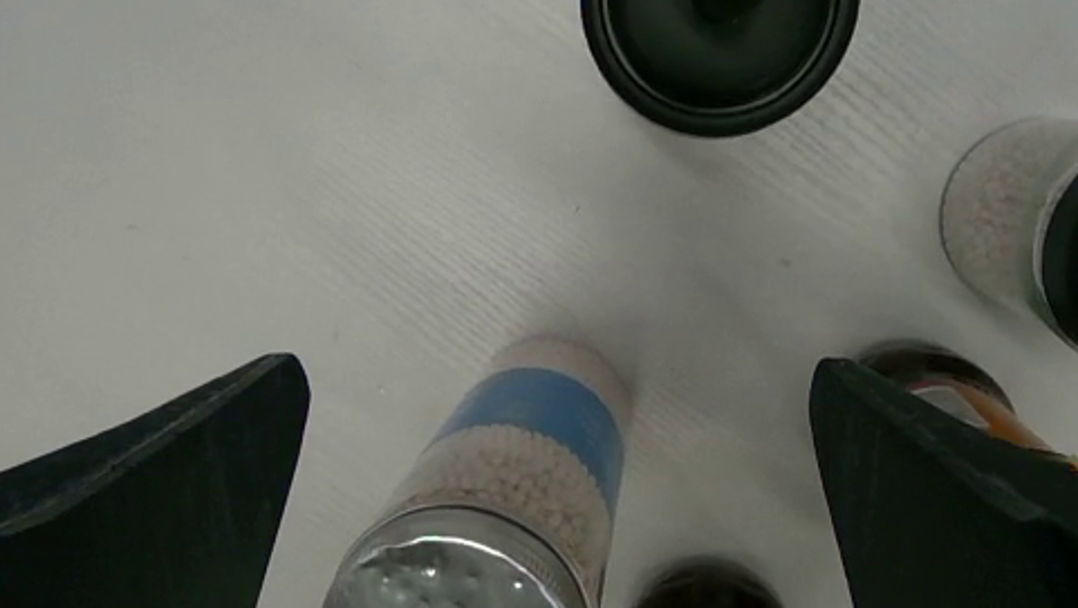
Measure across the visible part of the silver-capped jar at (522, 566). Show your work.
Actual size ≈ 5.0 cm
Edge pixels: (388, 507), (597, 600)
Size in the image = √((597 - 388)² + (600 - 507)²) = 229 px
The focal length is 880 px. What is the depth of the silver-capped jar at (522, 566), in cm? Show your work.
Distance = focal length × actual size / size in the image = 880 × 5.0 / 229 = 19.2 cm
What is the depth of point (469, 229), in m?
0.316
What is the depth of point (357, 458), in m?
0.336
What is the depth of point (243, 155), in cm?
31.9
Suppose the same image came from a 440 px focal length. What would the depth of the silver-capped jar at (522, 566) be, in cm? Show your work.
Distance = focal length × actual size / size in the image = 440 × 5.0 / 229 = 9.6 cm
